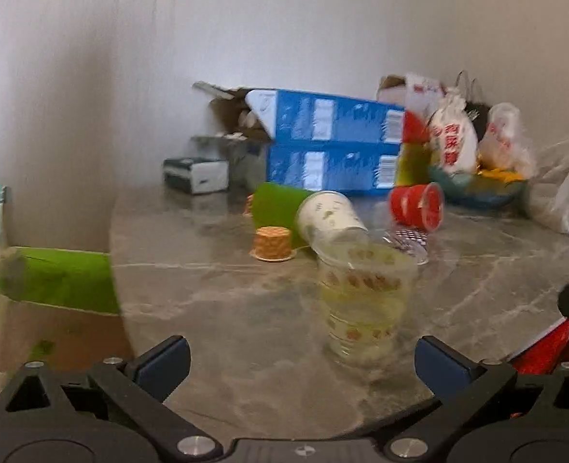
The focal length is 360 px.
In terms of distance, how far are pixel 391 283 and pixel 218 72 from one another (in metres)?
0.774

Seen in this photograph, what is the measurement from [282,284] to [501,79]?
1.160 metres

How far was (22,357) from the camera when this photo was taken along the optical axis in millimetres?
361

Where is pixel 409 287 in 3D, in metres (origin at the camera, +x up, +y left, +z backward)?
(-0.035, -0.080, -0.220)

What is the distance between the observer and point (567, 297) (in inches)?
5.60

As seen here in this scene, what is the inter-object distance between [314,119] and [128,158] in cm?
43.8

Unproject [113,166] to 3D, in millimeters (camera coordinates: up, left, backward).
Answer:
(155, 398, -765)

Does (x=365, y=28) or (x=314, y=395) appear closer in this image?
(x=314, y=395)

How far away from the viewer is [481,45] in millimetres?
1036

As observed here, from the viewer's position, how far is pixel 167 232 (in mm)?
492

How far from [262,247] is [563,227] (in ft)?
1.957

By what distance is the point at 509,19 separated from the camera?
90.8 centimetres

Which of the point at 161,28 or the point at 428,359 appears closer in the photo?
the point at 428,359

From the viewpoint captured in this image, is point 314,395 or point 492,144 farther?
point 492,144

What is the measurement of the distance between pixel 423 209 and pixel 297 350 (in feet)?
1.149

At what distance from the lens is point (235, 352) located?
0.242m

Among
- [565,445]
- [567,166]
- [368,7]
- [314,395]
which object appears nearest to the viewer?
[565,445]

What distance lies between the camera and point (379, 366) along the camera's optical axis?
0.230m

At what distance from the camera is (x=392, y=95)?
3.242 feet

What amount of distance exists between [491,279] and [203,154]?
69.4cm

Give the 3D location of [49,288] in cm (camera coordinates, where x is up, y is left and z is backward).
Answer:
(-6.9, 30.9, -39.5)

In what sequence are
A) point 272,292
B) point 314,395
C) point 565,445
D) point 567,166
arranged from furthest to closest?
point 567,166
point 272,292
point 314,395
point 565,445

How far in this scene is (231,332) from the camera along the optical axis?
26.8cm
